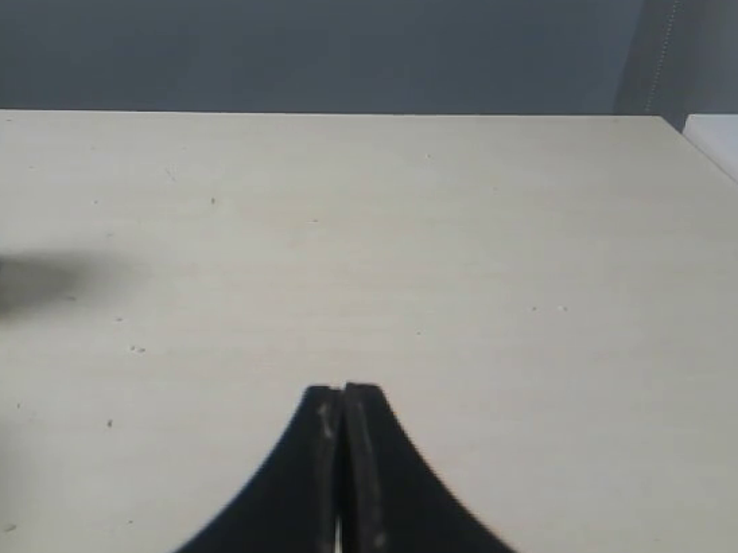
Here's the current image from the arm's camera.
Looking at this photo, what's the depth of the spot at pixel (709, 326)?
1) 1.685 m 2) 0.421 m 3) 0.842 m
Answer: 2
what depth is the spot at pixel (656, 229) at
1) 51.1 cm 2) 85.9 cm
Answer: 1
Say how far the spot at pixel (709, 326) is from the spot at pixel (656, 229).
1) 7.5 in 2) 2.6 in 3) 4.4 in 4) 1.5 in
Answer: 3
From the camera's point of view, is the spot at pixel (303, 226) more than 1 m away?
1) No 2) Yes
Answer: 1
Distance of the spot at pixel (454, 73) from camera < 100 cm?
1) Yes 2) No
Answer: 1
